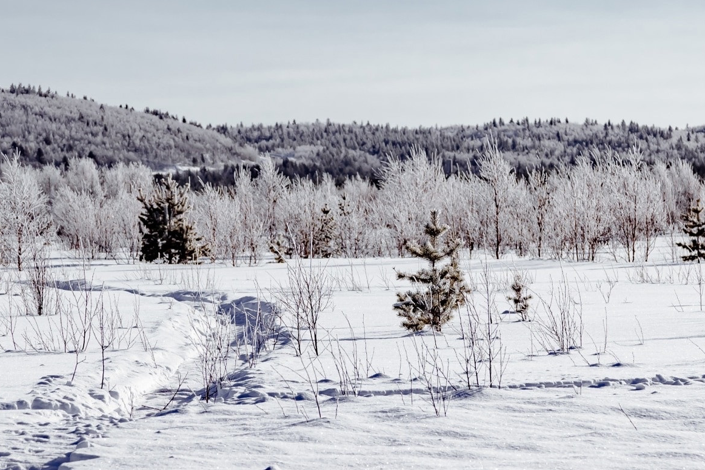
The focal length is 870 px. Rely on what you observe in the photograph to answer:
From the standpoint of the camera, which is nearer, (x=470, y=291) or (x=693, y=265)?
(x=470, y=291)

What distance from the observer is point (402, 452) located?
5.11 metres

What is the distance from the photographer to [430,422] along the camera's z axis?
5.85 metres

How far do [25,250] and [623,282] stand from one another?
12.7m

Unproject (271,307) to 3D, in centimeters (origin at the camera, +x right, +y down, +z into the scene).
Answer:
(-124, 114, 1384)

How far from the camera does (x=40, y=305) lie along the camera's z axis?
13551 millimetres

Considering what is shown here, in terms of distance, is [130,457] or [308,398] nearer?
[130,457]

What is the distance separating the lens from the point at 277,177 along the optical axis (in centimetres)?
5337

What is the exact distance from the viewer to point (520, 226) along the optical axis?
29.7m

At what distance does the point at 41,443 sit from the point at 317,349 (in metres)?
3.82

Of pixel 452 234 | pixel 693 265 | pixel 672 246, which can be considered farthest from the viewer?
pixel 672 246

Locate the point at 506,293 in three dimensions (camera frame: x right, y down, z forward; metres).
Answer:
(2.66, 1.01, 14.79)

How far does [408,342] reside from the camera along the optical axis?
33.7 ft

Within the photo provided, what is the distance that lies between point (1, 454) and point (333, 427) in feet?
6.89

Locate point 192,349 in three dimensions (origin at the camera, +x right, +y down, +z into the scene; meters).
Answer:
(-1.90, 1.39, 10.71)

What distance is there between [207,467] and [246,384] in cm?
281

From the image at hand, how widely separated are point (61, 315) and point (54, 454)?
5818 mm

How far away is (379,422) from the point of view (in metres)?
5.97

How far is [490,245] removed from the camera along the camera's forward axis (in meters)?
32.0

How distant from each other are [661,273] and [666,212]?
25.2m

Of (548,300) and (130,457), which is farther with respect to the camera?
(548,300)

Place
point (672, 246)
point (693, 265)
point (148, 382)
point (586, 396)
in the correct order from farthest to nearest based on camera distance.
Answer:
point (672, 246), point (693, 265), point (148, 382), point (586, 396)

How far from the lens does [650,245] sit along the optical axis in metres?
31.7
